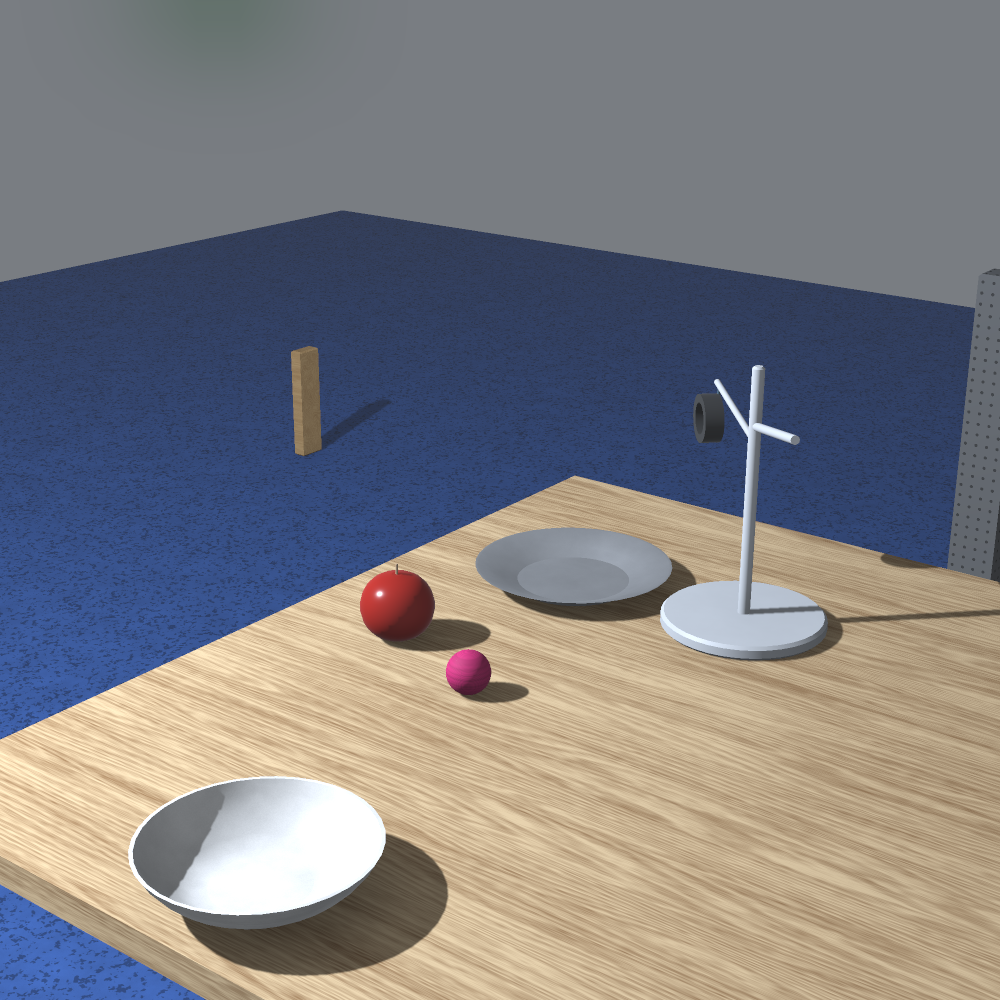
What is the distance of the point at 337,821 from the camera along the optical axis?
1.195m

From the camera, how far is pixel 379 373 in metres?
5.085

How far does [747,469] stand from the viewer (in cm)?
151.3

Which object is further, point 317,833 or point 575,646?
point 575,646

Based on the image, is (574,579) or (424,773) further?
(574,579)

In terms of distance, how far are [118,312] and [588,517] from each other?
4274 mm

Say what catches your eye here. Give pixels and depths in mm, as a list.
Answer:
- ball (468, 672): 1410 mm
- bowl (257, 851): 1190 mm

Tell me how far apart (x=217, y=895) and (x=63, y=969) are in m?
1.263

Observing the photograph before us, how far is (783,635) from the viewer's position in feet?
4.979

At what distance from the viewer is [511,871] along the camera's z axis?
1.175 m

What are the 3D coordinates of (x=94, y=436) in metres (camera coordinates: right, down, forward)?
(-1.110, -0.174, 4.486)

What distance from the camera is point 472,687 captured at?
141.4 centimetres

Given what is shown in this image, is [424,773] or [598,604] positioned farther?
[598,604]

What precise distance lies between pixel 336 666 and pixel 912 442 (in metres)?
3.261

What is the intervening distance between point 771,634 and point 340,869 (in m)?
0.530

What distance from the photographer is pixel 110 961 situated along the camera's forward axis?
7.512 ft

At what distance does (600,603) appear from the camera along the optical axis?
1613 millimetres

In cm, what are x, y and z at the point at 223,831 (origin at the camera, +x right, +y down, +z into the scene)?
(-20.2, 24.2, 119.8)
